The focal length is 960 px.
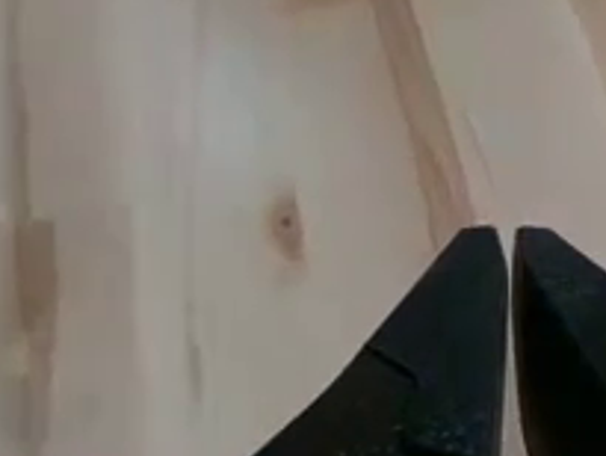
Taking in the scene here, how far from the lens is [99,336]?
249 millimetres

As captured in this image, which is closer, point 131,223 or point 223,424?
point 223,424

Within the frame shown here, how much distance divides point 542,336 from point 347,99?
0.186 m

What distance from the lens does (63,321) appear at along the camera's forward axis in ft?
0.830

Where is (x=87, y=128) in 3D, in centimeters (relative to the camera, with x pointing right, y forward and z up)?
(-5.9, 27.9, 2.8)

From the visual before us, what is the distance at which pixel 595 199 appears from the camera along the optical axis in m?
0.238

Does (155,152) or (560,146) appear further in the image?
(155,152)

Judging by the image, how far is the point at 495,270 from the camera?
0.092 meters

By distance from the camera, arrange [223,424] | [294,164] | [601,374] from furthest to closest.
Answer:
1. [294,164]
2. [223,424]
3. [601,374]

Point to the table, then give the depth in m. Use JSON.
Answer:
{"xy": [87, 185], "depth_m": 0.270}

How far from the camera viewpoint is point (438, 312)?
3.28 inches

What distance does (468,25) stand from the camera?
0.882 ft

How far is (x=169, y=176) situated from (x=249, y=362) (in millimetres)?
58

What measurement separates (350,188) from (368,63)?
0.130 ft

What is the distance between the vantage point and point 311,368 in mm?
234

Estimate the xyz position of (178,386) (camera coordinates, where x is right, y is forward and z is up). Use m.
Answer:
(-0.028, 0.239, -0.037)

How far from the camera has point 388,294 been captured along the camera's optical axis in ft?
0.780

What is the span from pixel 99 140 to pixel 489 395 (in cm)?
22.1
